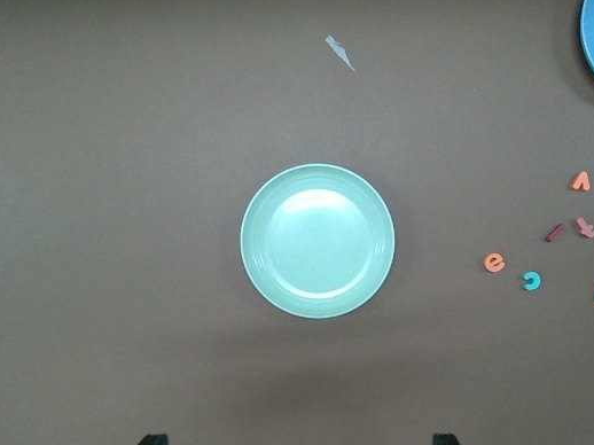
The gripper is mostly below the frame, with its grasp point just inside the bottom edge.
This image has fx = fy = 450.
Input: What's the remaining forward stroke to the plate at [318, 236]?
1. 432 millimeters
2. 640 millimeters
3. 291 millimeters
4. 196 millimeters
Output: 1. 432 millimeters
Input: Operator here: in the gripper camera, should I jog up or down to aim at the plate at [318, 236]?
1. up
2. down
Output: 1. up
